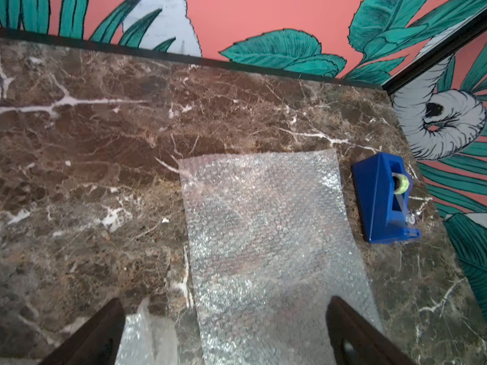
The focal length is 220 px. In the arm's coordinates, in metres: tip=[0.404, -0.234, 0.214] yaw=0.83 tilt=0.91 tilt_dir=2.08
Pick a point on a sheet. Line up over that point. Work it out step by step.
Sheet: at (268, 232)
Spot straight below the gripper: (164, 289)
Offset right in the picture ≈ 0.151 m
Offset up in the picture ≈ 0.074 m
Picture right, in the arm's axes = (cos(yaw), sin(yaw)) = (cos(0.83), sin(0.83)) = (0.675, 0.738)
Picture up, in the arm's axes = (-sin(yaw), cos(yaw)) = (-0.738, 0.675)
Move = offset right × picture right + offset up × picture up = 0.151 × (0.675, 0.738) + 0.074 × (-0.738, 0.675) = (0.047, 0.161) m
New position = tip + move = (0.404, -0.234) + (0.047, 0.161) = (0.451, -0.073) m
Length of the move = √(0.047² + 0.161²) = 0.168 m
Lined up before moving (within 0.02 m)? 0.168 ≥ 0.02, so no
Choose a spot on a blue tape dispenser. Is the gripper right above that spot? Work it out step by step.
Blue tape dispenser: at (383, 199)
Spot straight below the gripper: (164, 289)
Offset right in the picture ≈ 0.360 m
Offset up in the picture ≈ 0.133 m
Picture right, in the arm's axes = (cos(yaw), sin(yaw)) = (cos(0.83), sin(0.83)) = (0.675, 0.738)
Picture up, in the arm's axes = (-sin(yaw), cos(yaw)) = (-0.738, 0.675)
Move = offset right × picture right + offset up × picture up = 0.360 × (0.675, 0.738) + 0.133 × (-0.738, 0.675) = (0.145, 0.355) m
New position = tip + move = (0.404, -0.234) + (0.145, 0.355) = (0.549, 0.121) m
Length of the move = √(0.145² + 0.355²) = 0.383 m
Lined up (within 0.02 m)? 0.383 ≥ 0.02, so no
